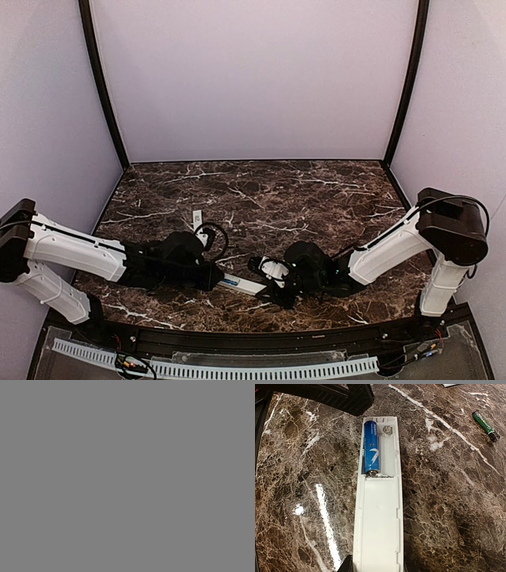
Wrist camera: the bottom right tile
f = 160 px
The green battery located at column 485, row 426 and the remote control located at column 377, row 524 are 15 centimeters apart.
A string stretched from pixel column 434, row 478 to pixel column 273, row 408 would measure 26 centimeters.
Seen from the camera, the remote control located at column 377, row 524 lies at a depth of 9 centimeters.
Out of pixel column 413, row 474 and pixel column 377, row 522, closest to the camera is pixel column 377, row 522.
